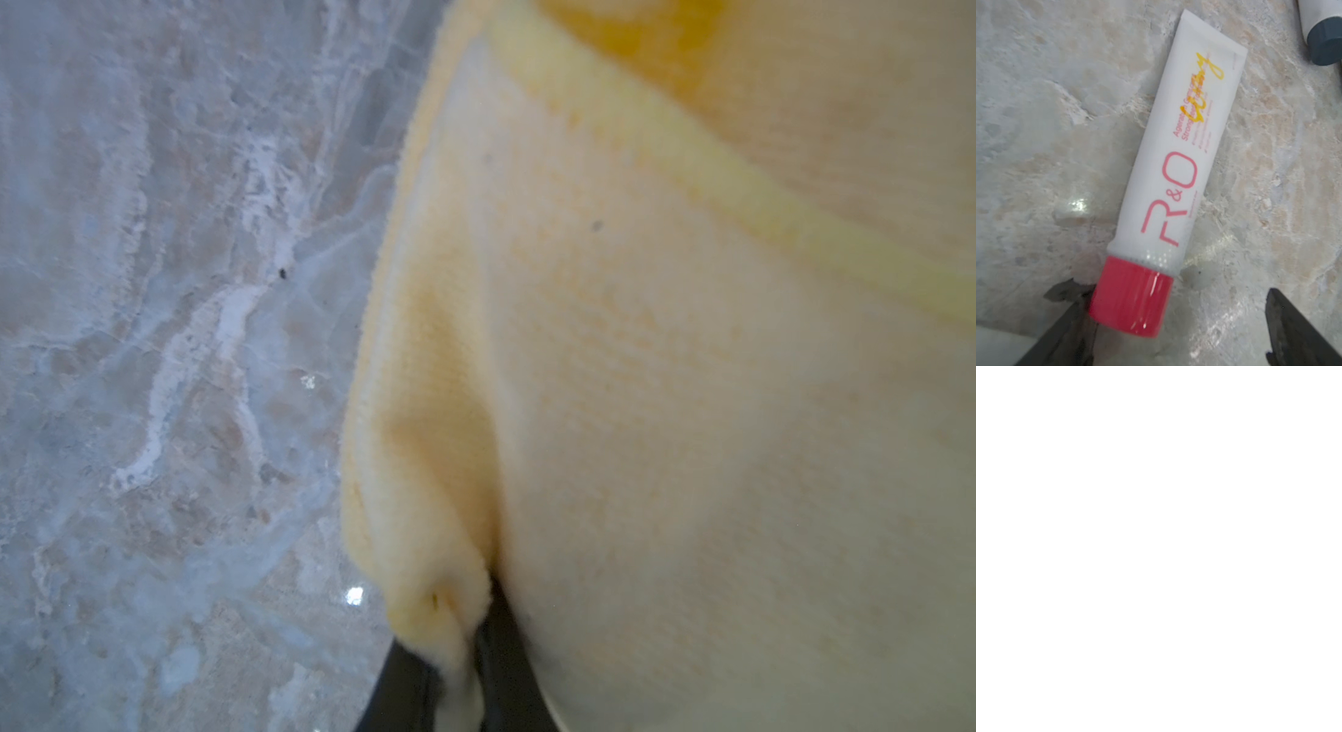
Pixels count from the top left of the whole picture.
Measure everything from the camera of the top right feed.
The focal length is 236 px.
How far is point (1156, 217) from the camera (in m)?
0.099
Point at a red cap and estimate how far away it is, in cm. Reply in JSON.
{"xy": [1131, 296], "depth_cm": 8.2}
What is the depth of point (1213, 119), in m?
0.125
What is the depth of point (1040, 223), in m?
0.096
